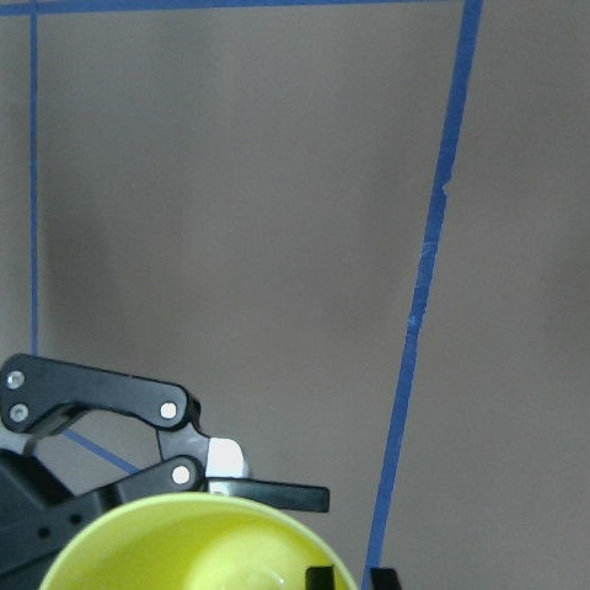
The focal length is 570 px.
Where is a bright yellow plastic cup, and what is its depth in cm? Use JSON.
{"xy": [193, 540], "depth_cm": 17.9}
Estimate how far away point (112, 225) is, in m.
0.487
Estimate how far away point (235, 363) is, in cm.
43.3
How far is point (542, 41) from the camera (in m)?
0.285
